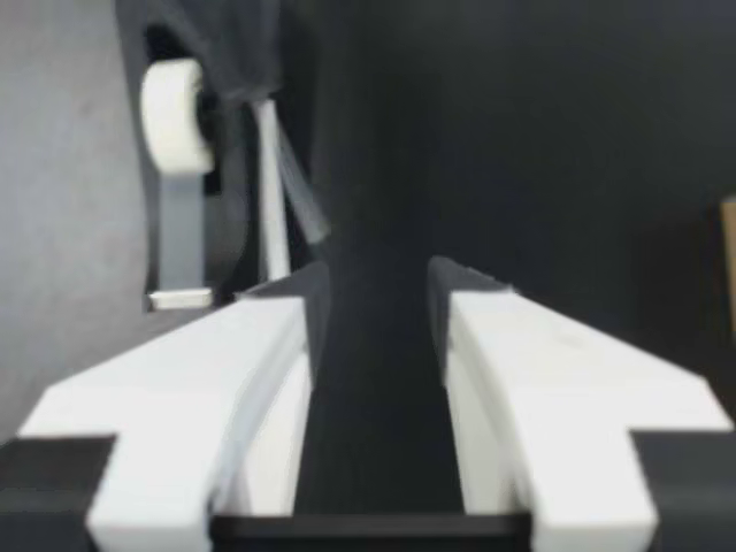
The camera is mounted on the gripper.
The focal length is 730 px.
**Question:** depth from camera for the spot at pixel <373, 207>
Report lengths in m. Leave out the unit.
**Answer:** 0.375

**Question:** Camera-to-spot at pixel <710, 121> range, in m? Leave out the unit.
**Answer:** 0.355

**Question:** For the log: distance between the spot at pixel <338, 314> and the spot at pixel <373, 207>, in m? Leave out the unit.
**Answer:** 0.058

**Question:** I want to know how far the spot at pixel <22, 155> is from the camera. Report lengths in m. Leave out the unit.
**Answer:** 0.396

